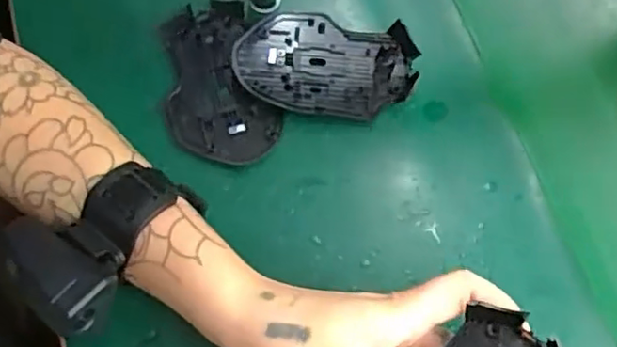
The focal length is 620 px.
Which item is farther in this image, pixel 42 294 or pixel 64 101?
pixel 64 101

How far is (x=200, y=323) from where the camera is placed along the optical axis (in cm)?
30.7

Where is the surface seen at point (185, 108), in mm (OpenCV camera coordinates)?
(-81, -43, 409)

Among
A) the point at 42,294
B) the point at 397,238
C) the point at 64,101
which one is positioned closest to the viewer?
the point at 42,294

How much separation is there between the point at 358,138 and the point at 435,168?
0.052 meters

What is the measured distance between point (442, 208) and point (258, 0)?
19.0 cm

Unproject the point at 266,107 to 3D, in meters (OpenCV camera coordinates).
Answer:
(-0.027, -0.042, 0.399)

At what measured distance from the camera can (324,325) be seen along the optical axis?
0.287 meters

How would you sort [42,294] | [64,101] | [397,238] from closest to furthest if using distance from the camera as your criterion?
[42,294] → [64,101] → [397,238]

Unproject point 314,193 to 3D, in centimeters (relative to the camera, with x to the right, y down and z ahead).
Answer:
(0.4, 1.2, 38.8)

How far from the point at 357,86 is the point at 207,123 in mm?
101

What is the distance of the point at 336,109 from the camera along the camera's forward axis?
40.2cm

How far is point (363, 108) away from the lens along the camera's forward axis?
404 millimetres

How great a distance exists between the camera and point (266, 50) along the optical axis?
1.352 feet

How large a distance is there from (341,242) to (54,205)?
6.51 inches

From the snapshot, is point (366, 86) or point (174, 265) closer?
point (174, 265)

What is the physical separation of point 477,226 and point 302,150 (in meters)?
0.118

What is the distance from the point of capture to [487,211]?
387 millimetres

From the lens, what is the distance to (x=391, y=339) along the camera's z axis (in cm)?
28.8

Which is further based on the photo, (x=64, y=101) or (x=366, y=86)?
(x=366, y=86)

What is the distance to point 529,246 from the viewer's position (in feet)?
1.245

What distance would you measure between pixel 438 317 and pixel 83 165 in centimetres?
19.7

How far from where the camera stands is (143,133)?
1.323ft
